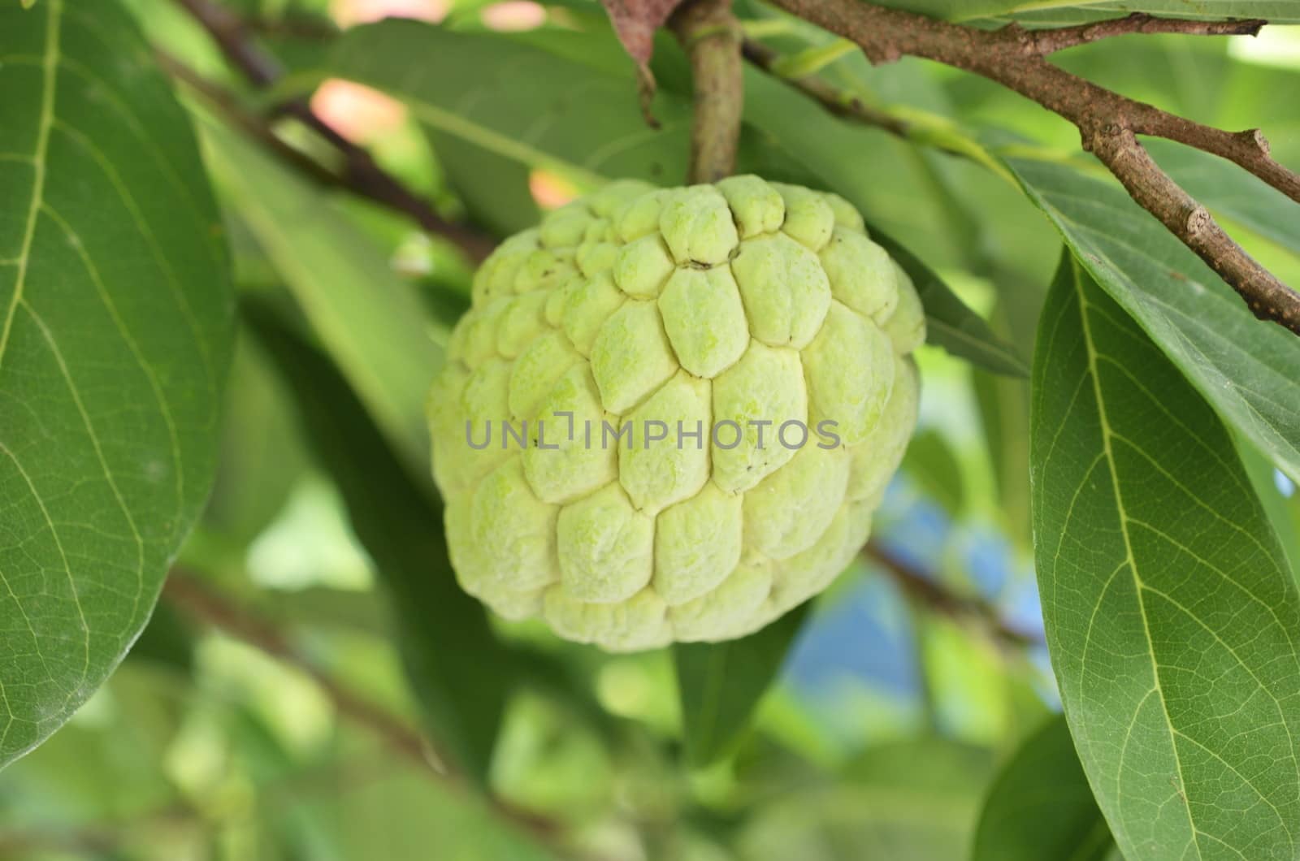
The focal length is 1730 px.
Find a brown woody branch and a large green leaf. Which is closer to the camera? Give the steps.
Brown woody branch: pixel (1124, 28), depth ~ 24.5 cm
Large green leaf: pixel (617, 136), depth ~ 30.1 cm
Comparison: 24.5 < 30.1
Closer: brown woody branch
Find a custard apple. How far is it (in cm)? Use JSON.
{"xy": [675, 410], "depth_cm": 24.1}
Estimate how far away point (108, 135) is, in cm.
28.0
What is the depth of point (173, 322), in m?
0.28
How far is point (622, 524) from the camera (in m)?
0.25
